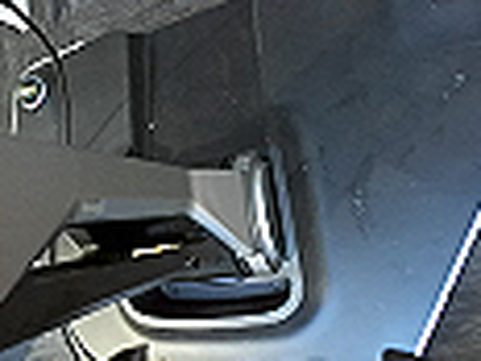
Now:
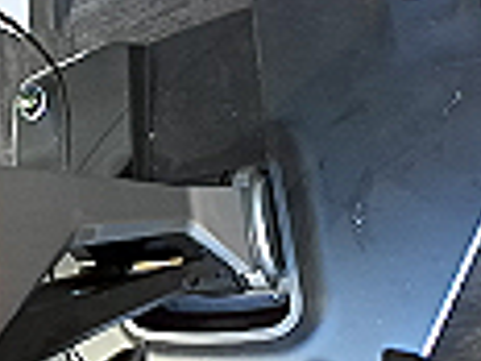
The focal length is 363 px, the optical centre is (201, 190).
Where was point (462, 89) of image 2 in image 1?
[462, 72]
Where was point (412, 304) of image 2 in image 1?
[412, 288]
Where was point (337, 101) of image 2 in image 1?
[338, 87]
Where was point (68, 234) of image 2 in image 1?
[70, 206]
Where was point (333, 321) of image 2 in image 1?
[334, 305]
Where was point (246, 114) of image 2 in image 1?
[246, 101]
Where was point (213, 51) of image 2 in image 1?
[213, 39]
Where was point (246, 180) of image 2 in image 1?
[247, 164]
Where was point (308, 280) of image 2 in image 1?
[309, 263]
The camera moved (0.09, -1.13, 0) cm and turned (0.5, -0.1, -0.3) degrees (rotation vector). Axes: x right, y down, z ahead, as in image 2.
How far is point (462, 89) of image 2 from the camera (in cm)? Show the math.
Same point in image 1: (462, 72)
Lens distortion: small
With the camera's turn undone = (462, 72) rotated by (-0.5, 0.1, 0.3) degrees = (463, 77)
Disparity in y = 77 - 89 = -12 px
Pixels from centre = 77 - 190 = -113 px
Depth = (focal length · move down - pixels from centre · move ahead) / disparity = (363 · (-1.13) - (-113) · 0) / (-12) = (-410.19 - 0) / (-12) = -410.19 / (-12) = 34.2 cm
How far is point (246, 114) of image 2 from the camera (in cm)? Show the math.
Same point in image 1: (246, 101)
Lens distortion: small
With the camera's turn undone = (246, 101) rotated by (-0.5, 0.1, 0.3) degrees = (247, 105)
Disparity in y = 105 - 114 = -9 px, too small to triangulate
Estimated depth ≈ 46.6 cm
